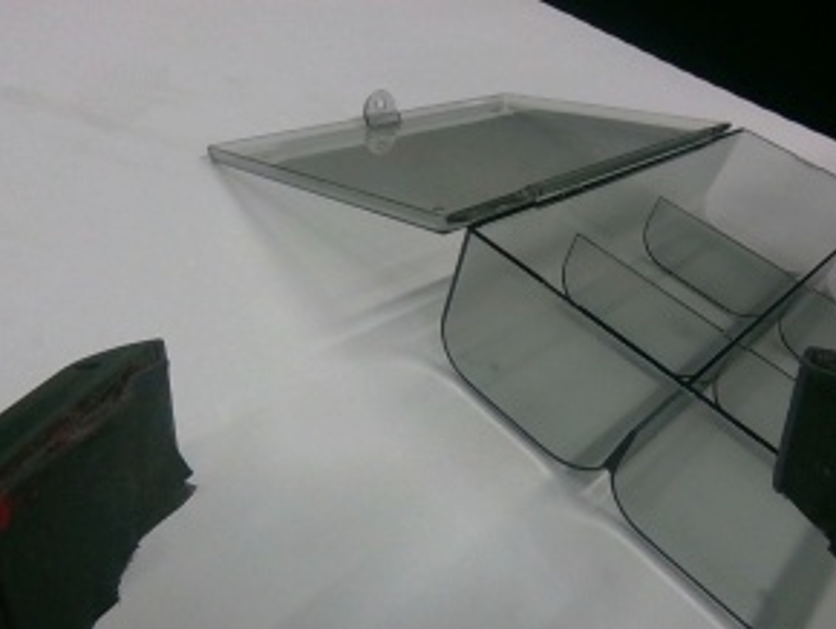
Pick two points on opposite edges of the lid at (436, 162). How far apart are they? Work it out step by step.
Physical size ~ 15.0 cm
Opposite edges: (214, 158), (626, 167)
Size in the image = sqrt((626 - 214)**2 + (167 - 158)**2) = 412 px
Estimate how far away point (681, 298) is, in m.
0.24
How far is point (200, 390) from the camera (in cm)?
15.9
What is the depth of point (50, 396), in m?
0.07
